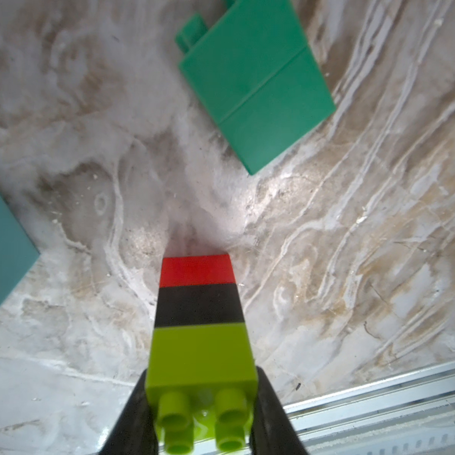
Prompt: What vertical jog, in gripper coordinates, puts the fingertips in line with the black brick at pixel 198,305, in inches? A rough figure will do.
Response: Up 1 in.

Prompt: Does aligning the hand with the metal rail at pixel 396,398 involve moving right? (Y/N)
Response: Y.

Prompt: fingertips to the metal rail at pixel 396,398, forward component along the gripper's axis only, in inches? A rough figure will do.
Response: ~2 in.

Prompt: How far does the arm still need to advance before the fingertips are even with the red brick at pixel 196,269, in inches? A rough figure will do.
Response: ~1 in.

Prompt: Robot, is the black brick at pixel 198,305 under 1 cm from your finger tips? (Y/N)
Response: N.

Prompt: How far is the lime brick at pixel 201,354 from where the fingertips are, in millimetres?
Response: ~26 mm.

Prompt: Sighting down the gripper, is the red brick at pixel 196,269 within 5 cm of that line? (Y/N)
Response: Y.

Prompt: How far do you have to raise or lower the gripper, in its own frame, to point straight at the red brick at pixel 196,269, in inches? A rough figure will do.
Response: Up 1 in.

